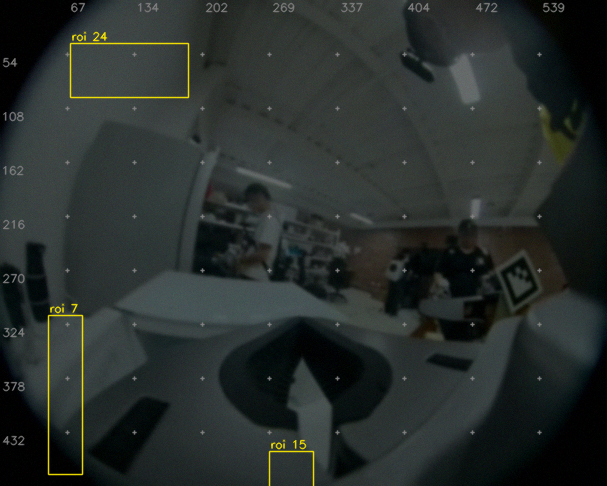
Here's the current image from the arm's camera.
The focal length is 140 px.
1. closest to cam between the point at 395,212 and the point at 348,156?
The point at 348,156 is in front.
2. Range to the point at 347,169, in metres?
Approximately 2.60 m.
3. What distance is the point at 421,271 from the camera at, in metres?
3.13 m or so.
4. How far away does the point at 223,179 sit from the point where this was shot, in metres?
The point at 223,179 sits about 3.16 m away.
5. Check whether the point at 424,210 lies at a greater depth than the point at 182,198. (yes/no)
yes
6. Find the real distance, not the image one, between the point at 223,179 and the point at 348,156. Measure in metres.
Estimated: 2.95 m.
